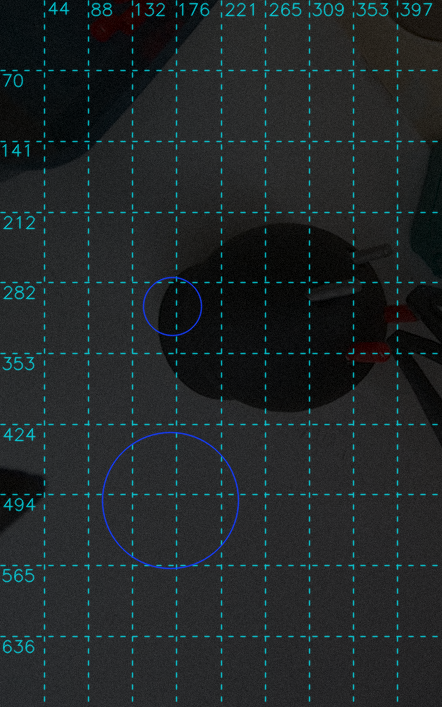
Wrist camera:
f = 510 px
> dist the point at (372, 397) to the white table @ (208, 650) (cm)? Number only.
23.5
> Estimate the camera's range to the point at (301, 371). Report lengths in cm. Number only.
27.5
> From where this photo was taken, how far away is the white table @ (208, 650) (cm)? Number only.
33.4
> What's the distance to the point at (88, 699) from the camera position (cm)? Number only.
29.0
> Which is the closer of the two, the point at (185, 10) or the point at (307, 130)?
point at (185, 10)
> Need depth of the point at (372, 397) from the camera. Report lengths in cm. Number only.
46.2
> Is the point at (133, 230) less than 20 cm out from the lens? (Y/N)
N
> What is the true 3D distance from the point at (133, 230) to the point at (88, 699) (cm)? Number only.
26.0
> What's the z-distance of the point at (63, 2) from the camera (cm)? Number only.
31.4
